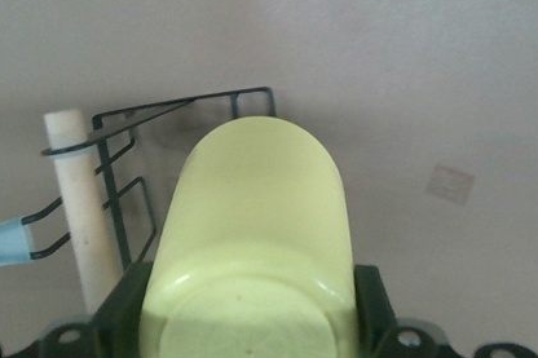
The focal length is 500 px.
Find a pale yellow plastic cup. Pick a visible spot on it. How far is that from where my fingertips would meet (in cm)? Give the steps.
Where the fingertips would meet: pixel (257, 288), depth ≈ 16.4 cm
Pale yellow plastic cup: pixel (251, 334), depth ≈ 12.5 cm
Forward = object depth - fingertip depth = 12.5 - 16.4 = -3.9 cm
Right of the fingertips ≈ 0.1 cm
Down from the fingertips ≈ -0.3 cm
Straight-line distance = √(forward² + right² + down²) = √((-3.9)² + 0.1² + (-0.3)²) = 3.9 cm
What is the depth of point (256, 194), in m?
0.152
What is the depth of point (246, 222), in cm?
13.8
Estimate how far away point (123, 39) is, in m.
0.360
